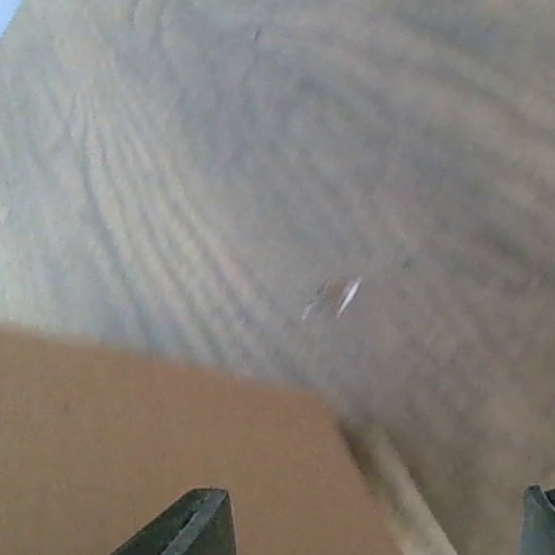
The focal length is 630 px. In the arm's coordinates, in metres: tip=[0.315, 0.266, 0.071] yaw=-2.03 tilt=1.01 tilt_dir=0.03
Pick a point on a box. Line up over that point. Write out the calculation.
Box: at (15, 452)
Spot straight below the gripper: (536, 539)
Gap right in the image ≈ -0.049 m
Gap up in the image ≈ 0.011 m
Image right, in the arm's axes = (cos(yaw), sin(yaw)) = (cos(-2.03), sin(-2.03)) = (-0.443, -0.896)
Image up, in the arm's axes = (-sin(yaw), cos(yaw)) = (0.896, -0.443)
Move = gap right * image right + gap up * image up = -0.049 * (-0.443, -0.896) + 0.011 * (0.896, -0.443) = (0.032, 0.039) m
Target = tip + move = (0.315, 0.266) + (0.032, 0.039) = (0.347, 0.305) m
Length of the move = sqrt(0.032^2 + 0.039^2) = 0.050 m
Lined up before the move (within 0.02 m)? 0.050 >= 0.02, so no
